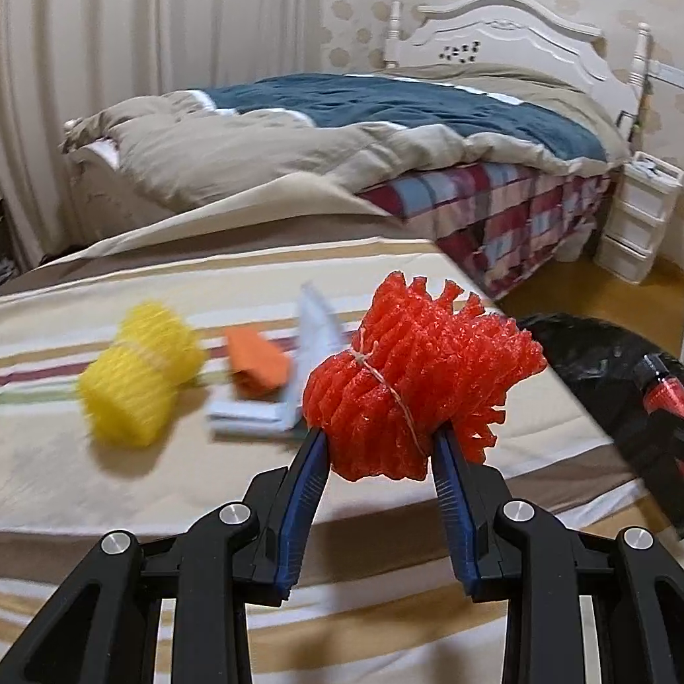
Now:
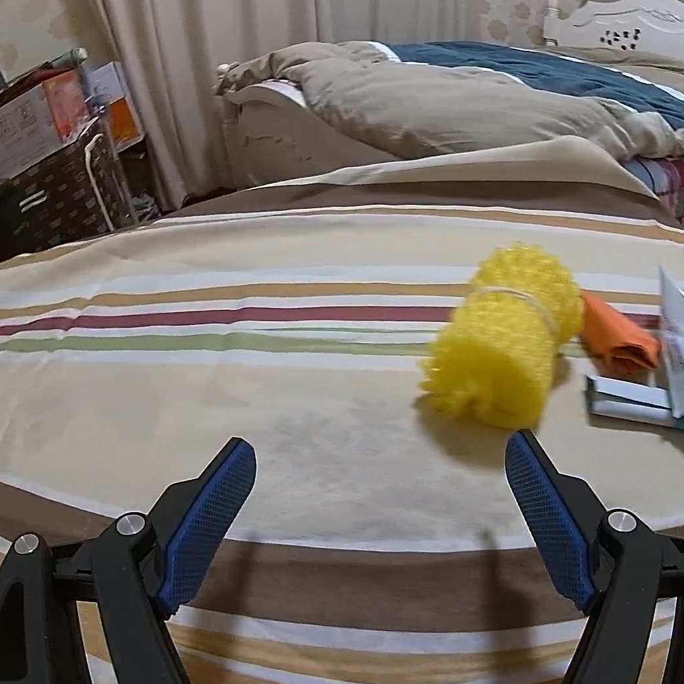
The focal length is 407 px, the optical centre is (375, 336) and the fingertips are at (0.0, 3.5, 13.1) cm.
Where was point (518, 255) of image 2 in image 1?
[139, 312]
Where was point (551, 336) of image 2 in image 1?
[158, 374]
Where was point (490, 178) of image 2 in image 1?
[211, 230]
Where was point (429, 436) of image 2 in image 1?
[93, 456]
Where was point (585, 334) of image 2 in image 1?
[229, 363]
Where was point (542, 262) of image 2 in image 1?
[155, 314]
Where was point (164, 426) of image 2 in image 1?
out of view
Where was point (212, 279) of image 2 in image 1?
out of view
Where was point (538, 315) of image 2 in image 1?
[140, 360]
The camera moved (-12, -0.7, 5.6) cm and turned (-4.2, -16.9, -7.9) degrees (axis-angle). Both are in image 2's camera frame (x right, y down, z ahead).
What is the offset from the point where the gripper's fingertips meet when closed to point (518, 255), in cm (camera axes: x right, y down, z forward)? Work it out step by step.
In image 1: (139, 312)
Lens distortion: too large to triangulate
Estimated depth ≈ 16.0 cm
Right of the camera ≈ 5.9 cm
Down from the camera ≈ -3.4 cm
From the fingertips = (right, down, depth) - fingertips = (5.9, -3.4, 16.0) - (0.0, 3.5, 13.1) = (5.9, -6.9, 2.9) cm
Between the fingers? no
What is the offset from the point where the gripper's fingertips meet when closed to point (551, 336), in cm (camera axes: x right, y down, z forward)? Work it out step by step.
In image 1: (158, 374)
Lens distortion: too large to triangulate
Estimated depth ≈ 14.8 cm
Right of the camera ≈ 6.8 cm
Down from the camera ≈ 0.0 cm
From the fingertips = (right, down, depth) - fingertips = (6.8, 0.0, 14.8) - (0.0, 3.5, 13.1) = (6.8, -3.5, 1.7) cm
Between the fingers? no
